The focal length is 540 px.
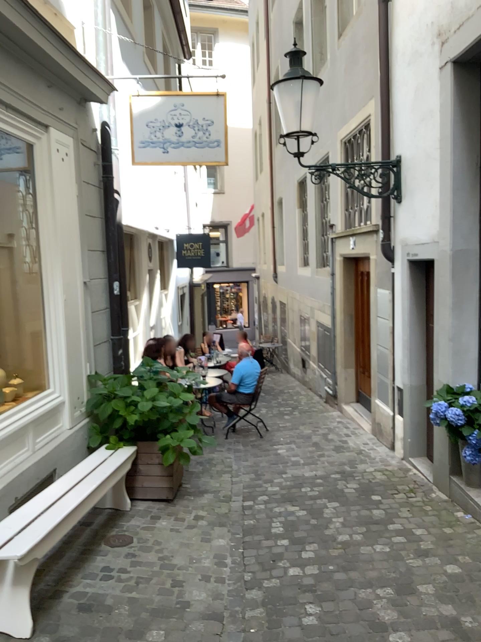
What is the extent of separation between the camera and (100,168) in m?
4.95

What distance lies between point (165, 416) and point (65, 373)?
95cm

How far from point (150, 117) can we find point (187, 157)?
462 millimetres

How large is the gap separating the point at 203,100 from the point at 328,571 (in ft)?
12.3

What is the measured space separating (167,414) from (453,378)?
2355 mm

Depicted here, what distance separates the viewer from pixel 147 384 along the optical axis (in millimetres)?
4566

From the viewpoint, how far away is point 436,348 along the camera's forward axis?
4.38 metres

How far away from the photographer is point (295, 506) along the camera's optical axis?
167 inches

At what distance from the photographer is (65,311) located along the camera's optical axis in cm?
415

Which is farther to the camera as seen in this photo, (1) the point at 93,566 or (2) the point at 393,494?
(2) the point at 393,494

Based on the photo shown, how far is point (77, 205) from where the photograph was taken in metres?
4.35

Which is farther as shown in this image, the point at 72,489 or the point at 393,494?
the point at 393,494

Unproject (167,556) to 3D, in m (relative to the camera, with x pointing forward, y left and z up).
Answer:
(3.45, 0.47, -1.52)

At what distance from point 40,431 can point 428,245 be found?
3341 millimetres

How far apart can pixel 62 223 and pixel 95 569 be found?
243 centimetres

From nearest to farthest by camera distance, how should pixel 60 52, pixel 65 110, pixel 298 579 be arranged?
pixel 298 579 → pixel 60 52 → pixel 65 110

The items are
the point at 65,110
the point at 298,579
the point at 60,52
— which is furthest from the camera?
the point at 65,110

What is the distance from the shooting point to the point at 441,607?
2742mm

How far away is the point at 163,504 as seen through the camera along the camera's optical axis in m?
4.35

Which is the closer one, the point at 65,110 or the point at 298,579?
the point at 298,579

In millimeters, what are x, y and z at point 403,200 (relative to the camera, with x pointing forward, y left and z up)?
(4898, -1474, 1078)

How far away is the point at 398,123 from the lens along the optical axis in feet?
16.3

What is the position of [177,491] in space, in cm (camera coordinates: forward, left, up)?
(457, 54, -146)
